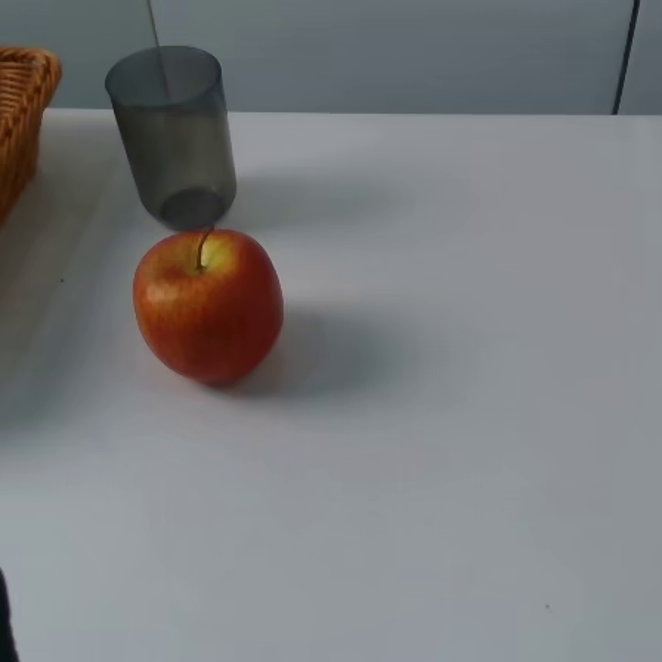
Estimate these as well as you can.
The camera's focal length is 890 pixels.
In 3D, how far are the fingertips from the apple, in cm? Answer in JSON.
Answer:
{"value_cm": 33.4}
